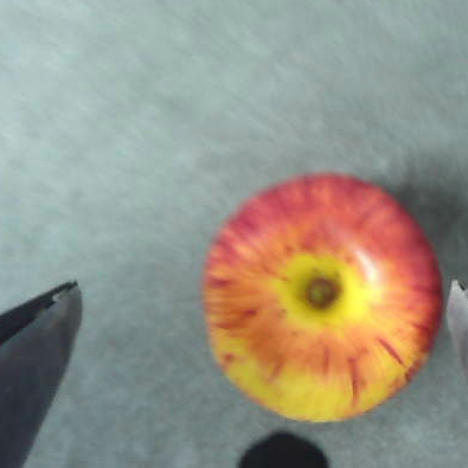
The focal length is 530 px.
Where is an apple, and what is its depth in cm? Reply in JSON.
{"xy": [321, 293], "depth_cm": 13.6}
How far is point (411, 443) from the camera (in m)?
0.176
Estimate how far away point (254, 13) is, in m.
0.237
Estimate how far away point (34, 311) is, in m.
0.107
